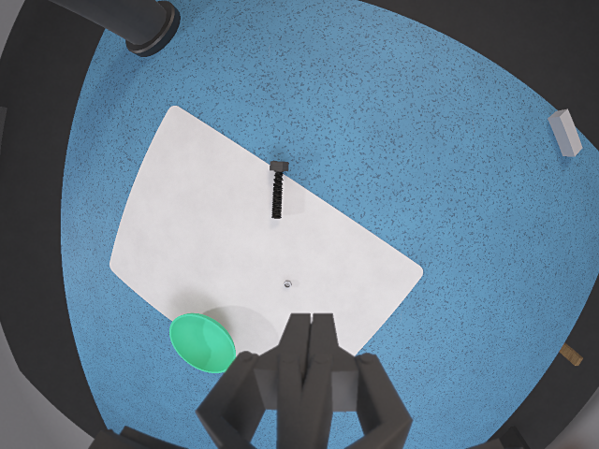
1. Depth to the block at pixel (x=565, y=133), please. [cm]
I'd estimate 21.4 cm.
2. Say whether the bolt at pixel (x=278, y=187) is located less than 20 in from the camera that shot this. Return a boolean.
True
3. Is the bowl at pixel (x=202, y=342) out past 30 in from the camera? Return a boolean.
False
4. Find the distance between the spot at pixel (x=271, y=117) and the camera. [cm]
About 28.5 cm from the camera.
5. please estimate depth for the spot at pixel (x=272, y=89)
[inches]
About 10.9 in.
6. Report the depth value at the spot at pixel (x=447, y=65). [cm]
The depth is 24.7 cm.
